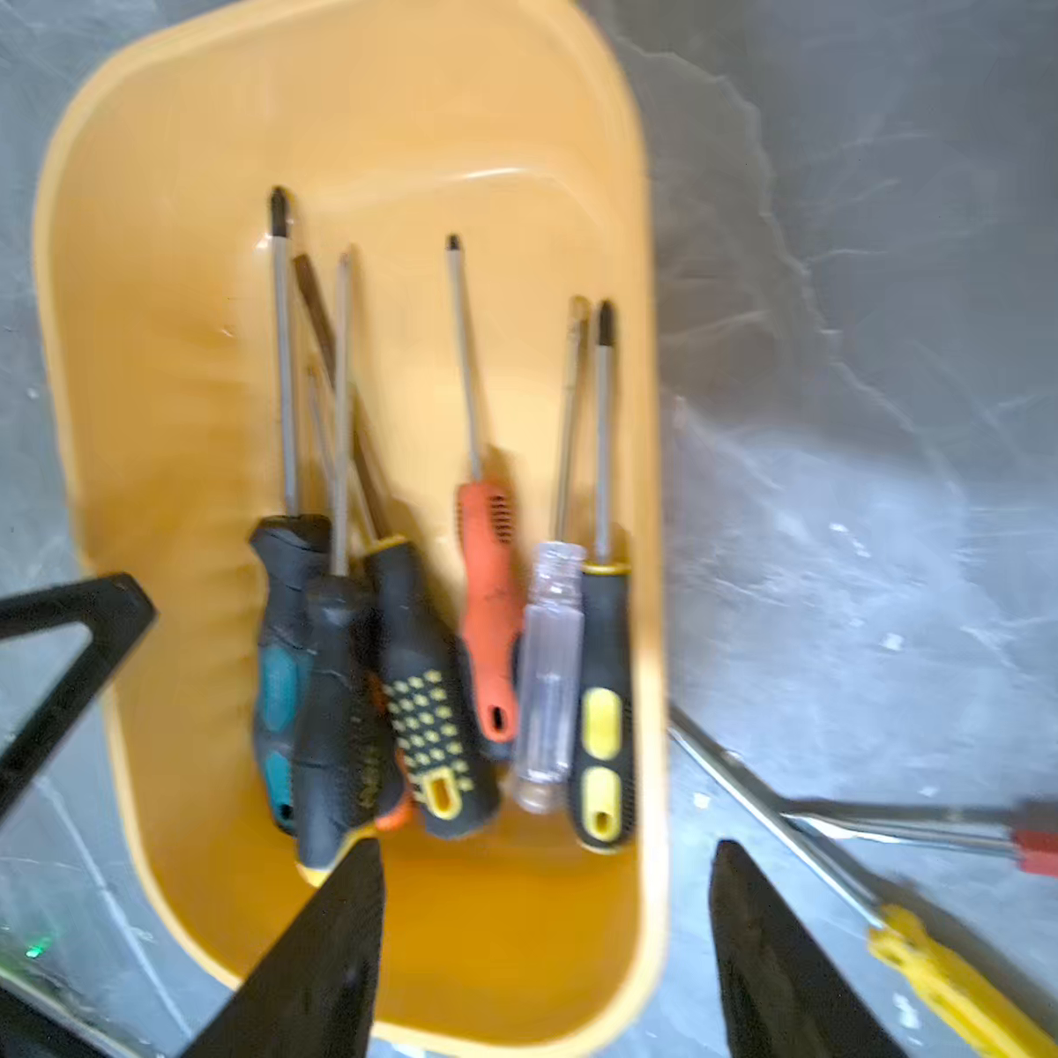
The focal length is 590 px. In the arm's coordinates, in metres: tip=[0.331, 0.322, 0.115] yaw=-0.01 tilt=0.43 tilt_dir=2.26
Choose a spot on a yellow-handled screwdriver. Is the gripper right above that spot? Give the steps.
Yellow-handled screwdriver: pixel (950, 986)
Where the gripper would land: (606, 678)
Error right in the image: about 0.101 m
Error up in the image: about -0.087 m
Image right, in the arm's axes = (cos(yaw), sin(yaw)) = (cos(-0.01), sin(-0.01)) = (1.000, -0.010)
Image up, in the arm's axes = (-sin(yaw), cos(yaw)) = (0.010, 1.000)
Move = error right * image right + error up * image up = 0.101 * (1.000, -0.010) + (-0.087) * (0.010, 1.000) = (0.100, -0.088) m
Target = tip + move = (0.331, 0.322) + (0.100, -0.088) = (0.431, 0.234) m
Distance to move = sqrt(0.100^2 + (-0.088)^2) = 0.133 m
Lined up (within 0.02 m)? 0.133 >= 0.02, so no
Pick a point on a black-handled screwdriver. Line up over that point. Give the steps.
Black-handled screwdriver: pixel (603, 747)
Where the gripper would land: (606, 678)
Error right in the image: about -0.001 m
Error up in the image: about -0.018 m
Image right, in the arm's axes = (cos(yaw), sin(yaw)) = (cos(-0.01), sin(-0.01)) = (1.000, -0.010)
Image up, in the arm's axes = (-sin(yaw), cos(yaw)) = (0.010, 1.000)
Move = error right * image right + error up * image up = -0.001 * (1.000, -0.010) + (-0.018) * (0.010, 1.000) = (-0.001, -0.018) m
Target = tip + move = (0.331, 0.322) + (-0.001, -0.018) = (0.330, 0.304) m
Distance to move = sqrt((-0.001)^2 + (-0.018)^2) = 0.018 m
Lined up before the move (within 0.02 m)? 0.018 < 0.02, so yes
